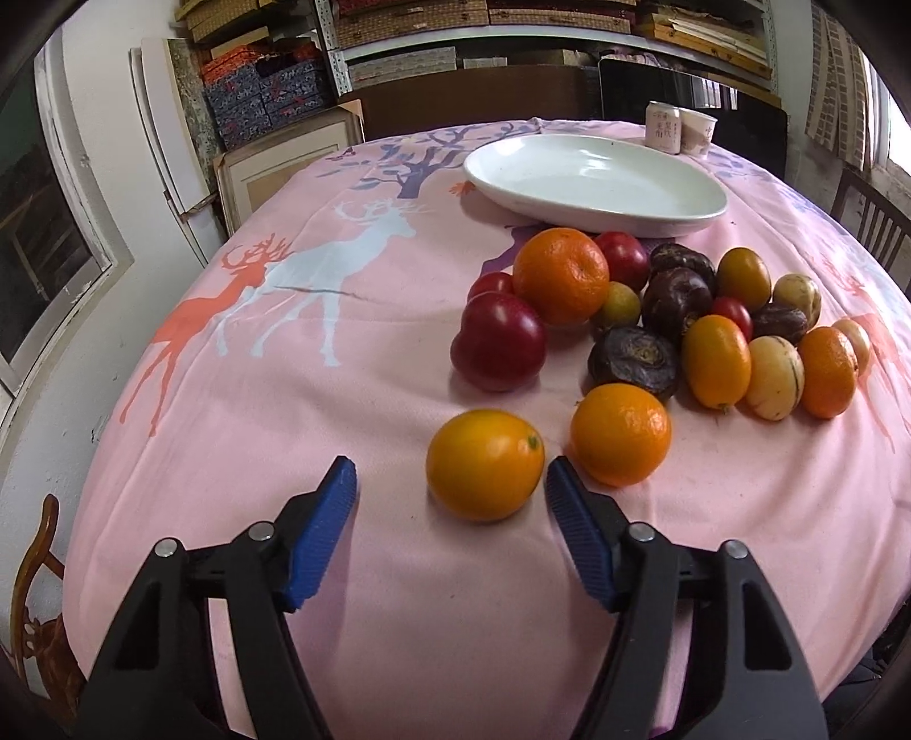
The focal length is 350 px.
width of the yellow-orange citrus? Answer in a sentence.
Width-wise, the yellow-orange citrus comes in at 3.7 cm.
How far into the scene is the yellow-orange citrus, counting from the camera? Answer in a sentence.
The distance from the camera to the yellow-orange citrus comes out to 10.0 cm.
